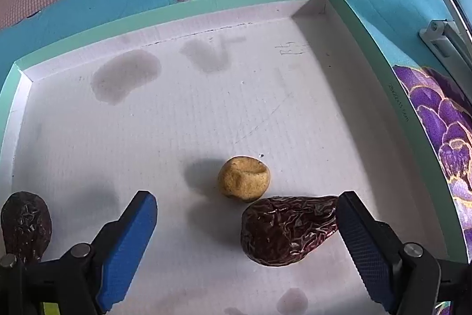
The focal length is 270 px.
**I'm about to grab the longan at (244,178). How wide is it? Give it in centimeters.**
2.6

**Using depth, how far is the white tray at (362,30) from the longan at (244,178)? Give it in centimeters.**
13.2

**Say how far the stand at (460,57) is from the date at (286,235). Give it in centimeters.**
22.4

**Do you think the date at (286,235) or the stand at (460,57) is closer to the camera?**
date

